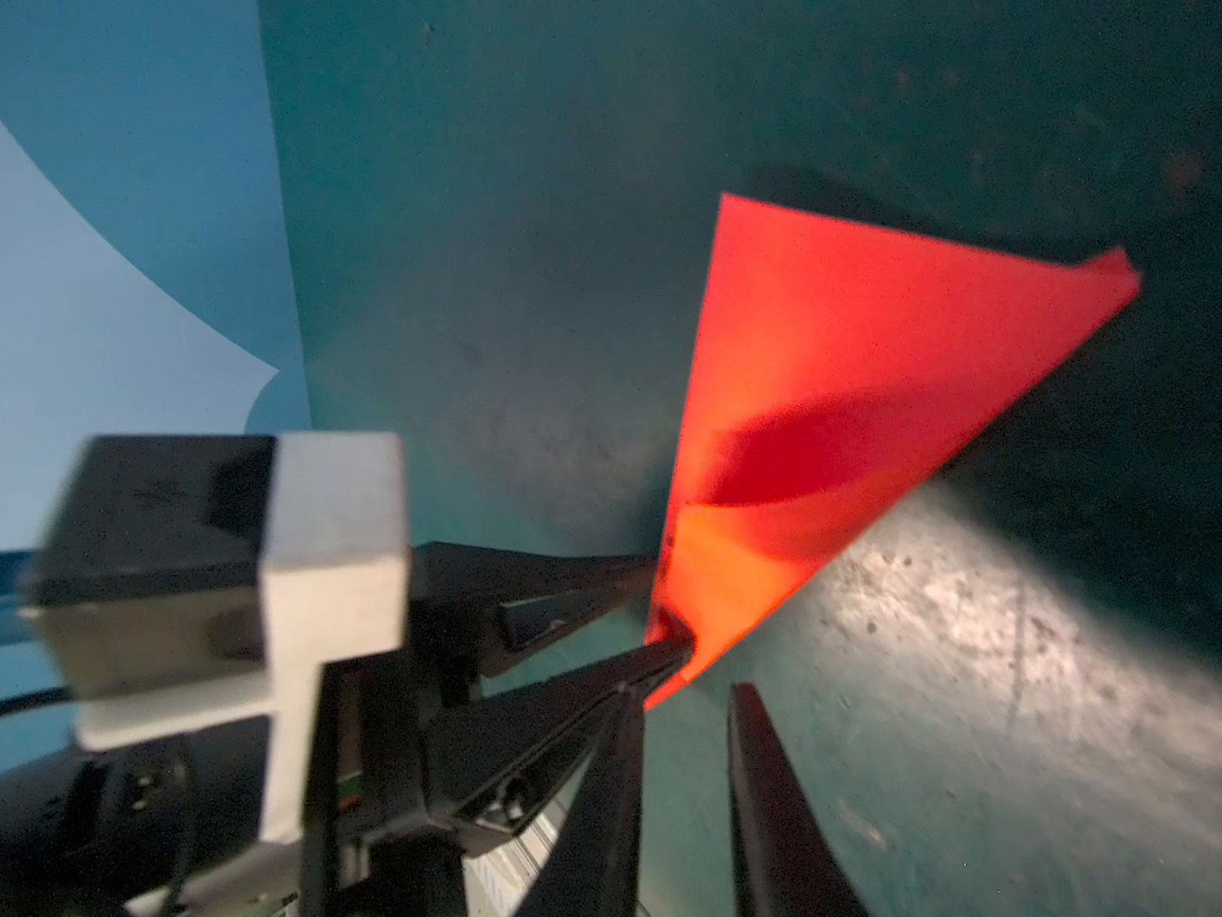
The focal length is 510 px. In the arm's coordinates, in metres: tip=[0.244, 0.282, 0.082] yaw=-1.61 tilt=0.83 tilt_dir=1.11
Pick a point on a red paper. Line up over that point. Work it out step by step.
Red paper: at (874, 338)
Spot straight below the gripper: (837, 592)
Error right in the picture ≈ 0.007 m
Error up in the picture ≈ 0.064 m
Picture right, in the arm's axes = (cos(yaw), sin(yaw)) = (cos(-1.61), sin(-1.61)) = (-0.039, -0.999)
Picture up, in the arm's axes = (-sin(yaw), cos(yaw)) = (0.999, -0.039)
Move = error right × picture right + error up × picture up = 0.007 × (-0.039, -0.999) + 0.064 × (0.999, -0.039) = (0.064, -0.009) m
New position = tip + move = (0.244, 0.282) + (0.064, -0.009) = (0.308, 0.273) m
Distance to move = √(0.064² + (-0.009)²) = 0.065 m
Already lined up (within 0.02 m)? 0.065 ≥ 0.02, so no
